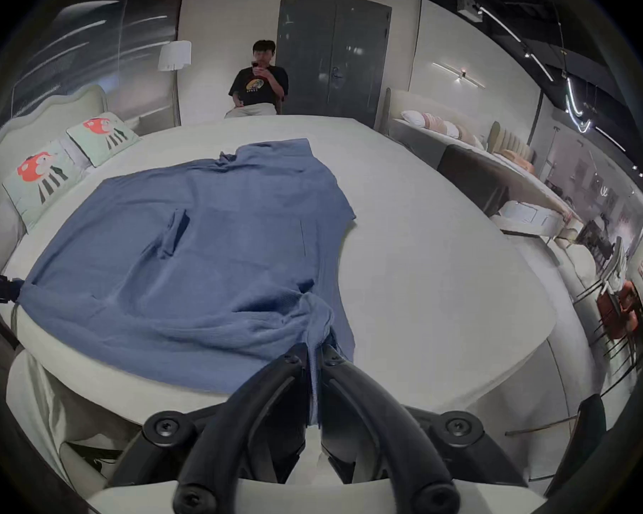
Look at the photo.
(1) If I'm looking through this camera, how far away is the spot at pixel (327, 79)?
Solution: 203.1 centimetres
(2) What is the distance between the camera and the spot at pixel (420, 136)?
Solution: 175.7 centimetres
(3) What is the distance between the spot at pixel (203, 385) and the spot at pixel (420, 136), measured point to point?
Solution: 243.6 centimetres
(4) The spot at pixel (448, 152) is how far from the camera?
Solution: 137.4 centimetres
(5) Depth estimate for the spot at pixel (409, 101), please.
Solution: 212.6 centimetres
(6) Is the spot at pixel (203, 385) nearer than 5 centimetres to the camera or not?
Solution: No
